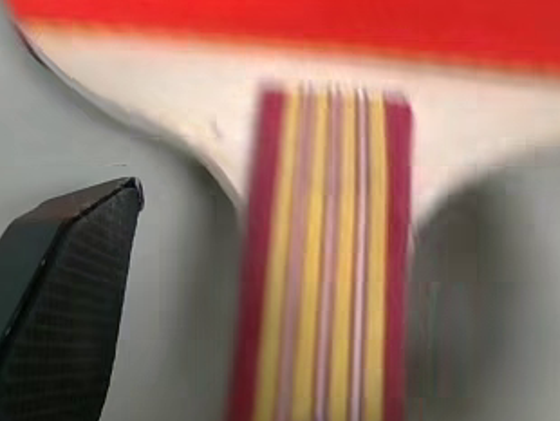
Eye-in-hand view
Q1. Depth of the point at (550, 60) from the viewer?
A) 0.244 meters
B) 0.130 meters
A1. B

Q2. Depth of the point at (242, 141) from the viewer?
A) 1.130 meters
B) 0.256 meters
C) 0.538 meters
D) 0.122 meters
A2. D

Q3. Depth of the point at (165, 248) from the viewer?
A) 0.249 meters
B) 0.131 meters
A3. B

